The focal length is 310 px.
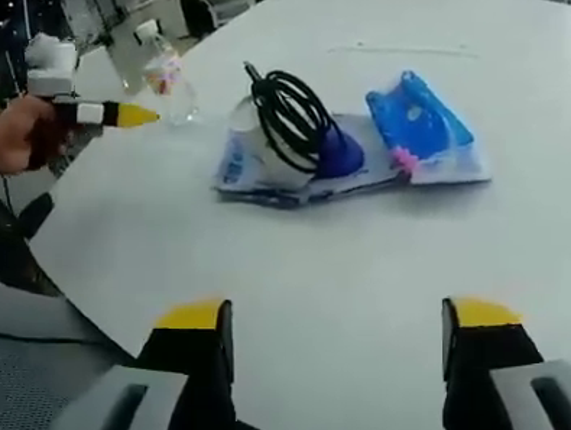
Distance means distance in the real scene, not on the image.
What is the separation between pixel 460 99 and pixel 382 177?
18.6 cm

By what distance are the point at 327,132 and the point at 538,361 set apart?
263mm

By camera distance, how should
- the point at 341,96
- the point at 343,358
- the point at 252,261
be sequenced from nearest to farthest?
the point at 343,358
the point at 252,261
the point at 341,96

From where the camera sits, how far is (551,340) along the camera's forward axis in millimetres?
147

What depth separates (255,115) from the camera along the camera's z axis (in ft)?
0.843

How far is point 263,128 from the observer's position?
0.809 feet

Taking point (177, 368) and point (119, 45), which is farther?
point (119, 45)

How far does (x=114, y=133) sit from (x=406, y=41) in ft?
1.982

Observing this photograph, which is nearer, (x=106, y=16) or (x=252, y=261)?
(x=252, y=261)

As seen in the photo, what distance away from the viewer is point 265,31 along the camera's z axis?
26.96 inches

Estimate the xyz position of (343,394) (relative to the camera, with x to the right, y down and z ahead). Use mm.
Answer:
(34, 126, 184)

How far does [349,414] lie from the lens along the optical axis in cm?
17.4

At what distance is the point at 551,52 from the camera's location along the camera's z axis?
349 millimetres

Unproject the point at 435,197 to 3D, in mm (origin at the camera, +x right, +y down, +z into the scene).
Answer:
(138, -14, 258)

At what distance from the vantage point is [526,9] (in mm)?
497

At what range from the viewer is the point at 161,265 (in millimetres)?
299

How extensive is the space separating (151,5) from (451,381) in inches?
207.14
